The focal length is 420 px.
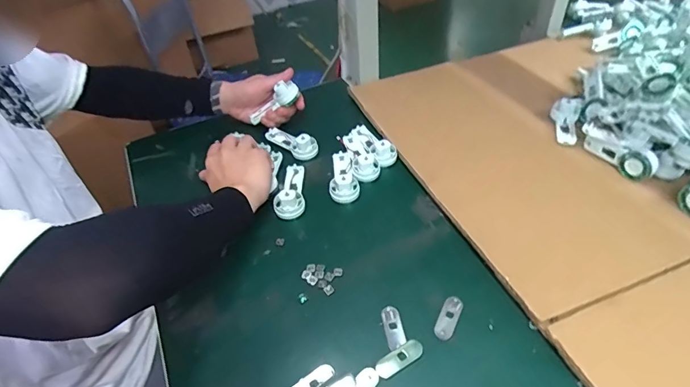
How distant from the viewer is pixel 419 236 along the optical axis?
51.0 cm

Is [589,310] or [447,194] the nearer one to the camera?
[589,310]

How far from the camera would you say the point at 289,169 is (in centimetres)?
60.7

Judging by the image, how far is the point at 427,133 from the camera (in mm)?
639

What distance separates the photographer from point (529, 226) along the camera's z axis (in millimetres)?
499

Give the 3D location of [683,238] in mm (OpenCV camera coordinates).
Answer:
(381, 50, 470)

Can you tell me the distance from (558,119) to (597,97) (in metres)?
0.06

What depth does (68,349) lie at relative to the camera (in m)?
0.49

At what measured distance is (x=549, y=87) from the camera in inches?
28.20

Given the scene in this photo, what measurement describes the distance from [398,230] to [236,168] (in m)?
0.23

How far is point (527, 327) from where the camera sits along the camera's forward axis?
1.370 feet

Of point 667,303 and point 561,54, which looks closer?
point 667,303

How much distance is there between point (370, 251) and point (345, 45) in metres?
0.43

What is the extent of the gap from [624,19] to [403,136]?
0.58 metres

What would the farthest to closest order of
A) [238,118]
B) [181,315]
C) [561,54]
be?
[561,54] > [238,118] > [181,315]

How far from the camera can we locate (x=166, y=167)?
66.3 cm

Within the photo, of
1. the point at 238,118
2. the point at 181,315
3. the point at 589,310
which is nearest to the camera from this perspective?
the point at 589,310

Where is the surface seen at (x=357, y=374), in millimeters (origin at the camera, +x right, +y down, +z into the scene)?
(12, 172, 397)

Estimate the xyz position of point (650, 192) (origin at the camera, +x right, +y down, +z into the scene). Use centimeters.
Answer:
(38.7, -0.2, 52.9)

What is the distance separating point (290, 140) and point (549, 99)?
43.0 cm

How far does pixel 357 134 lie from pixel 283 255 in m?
0.24

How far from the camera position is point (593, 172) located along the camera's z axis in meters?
0.56
